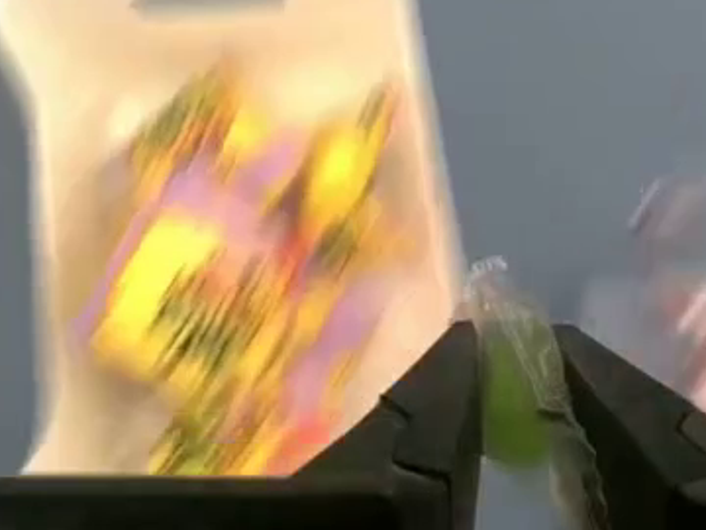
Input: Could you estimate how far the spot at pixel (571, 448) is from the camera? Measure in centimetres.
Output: 8.5 cm.
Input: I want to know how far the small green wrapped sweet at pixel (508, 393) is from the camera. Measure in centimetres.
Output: 9.4 cm.
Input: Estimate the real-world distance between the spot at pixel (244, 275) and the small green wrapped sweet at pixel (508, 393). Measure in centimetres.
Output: 16.1 cm.
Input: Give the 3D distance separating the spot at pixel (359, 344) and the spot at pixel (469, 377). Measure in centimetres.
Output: 18.7 cm.
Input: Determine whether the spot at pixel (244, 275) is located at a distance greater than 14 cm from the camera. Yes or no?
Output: Yes.
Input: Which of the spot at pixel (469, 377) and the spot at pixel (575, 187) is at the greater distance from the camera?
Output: The spot at pixel (575, 187).
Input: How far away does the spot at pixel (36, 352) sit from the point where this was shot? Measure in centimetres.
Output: 28.7 cm.
